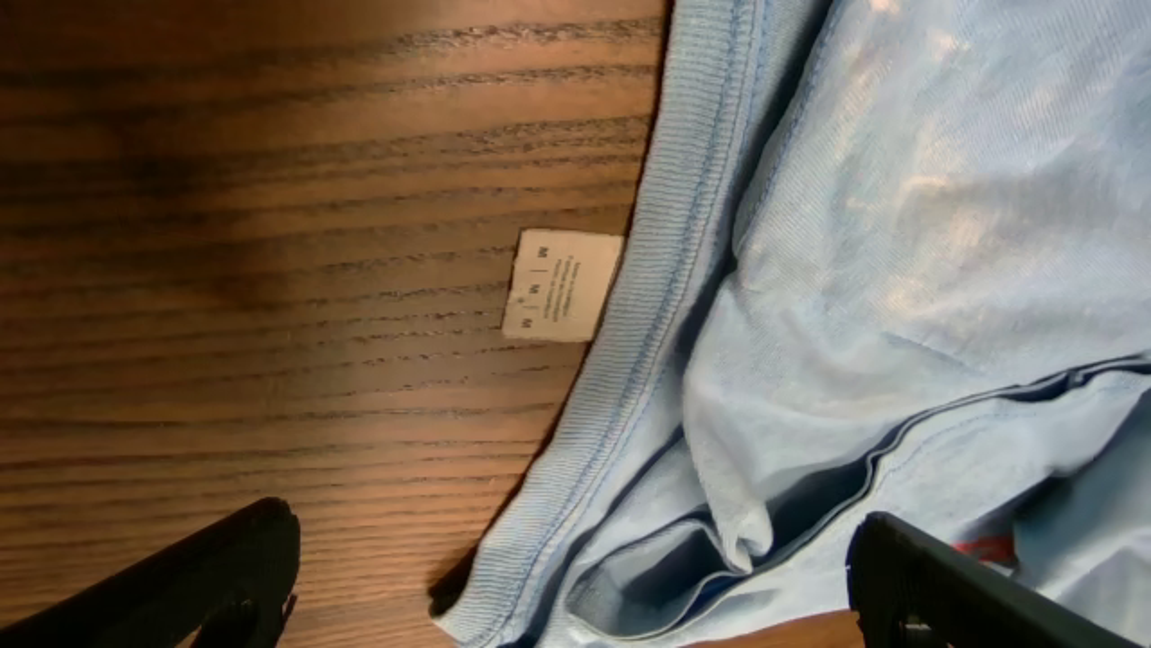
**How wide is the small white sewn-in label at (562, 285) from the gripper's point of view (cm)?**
Around 2.3 cm

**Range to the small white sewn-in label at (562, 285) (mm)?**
Around 132 mm

